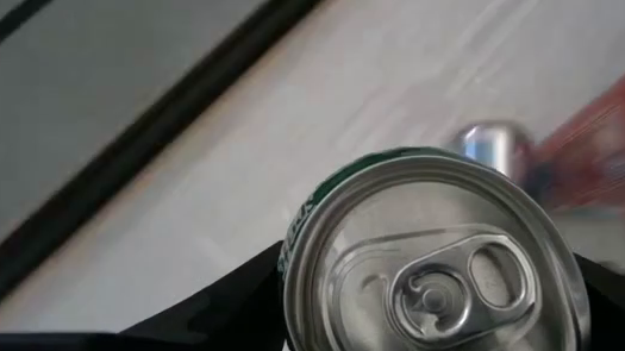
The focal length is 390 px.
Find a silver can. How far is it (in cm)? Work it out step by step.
Location: (436, 299)
Opposite edges: (283, 273), (580, 273)
Span in the image = 580 − 283 = 297 px
Actual span ≈ 5.8 cm
Distance = focal length × actual span ÷ span in the image = 390 × 5.8 ÷ 297 = 7.6 cm
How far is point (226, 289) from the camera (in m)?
0.074
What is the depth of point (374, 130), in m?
0.265
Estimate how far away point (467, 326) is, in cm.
7.2
